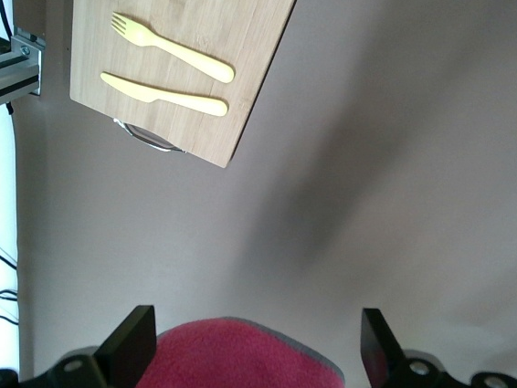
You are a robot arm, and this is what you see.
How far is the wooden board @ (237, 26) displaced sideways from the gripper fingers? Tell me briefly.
Approximately 1.6 inches to the left.
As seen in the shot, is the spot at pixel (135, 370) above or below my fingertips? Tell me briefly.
The spot at pixel (135, 370) appears below the fingertips in the shot.
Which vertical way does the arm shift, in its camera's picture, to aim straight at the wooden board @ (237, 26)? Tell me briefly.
Nudge it up.
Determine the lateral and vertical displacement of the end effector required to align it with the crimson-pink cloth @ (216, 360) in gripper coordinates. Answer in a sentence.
The gripper should go 0.9 inches to the left and 1.1 inches down.
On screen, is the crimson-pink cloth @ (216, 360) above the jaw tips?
No.
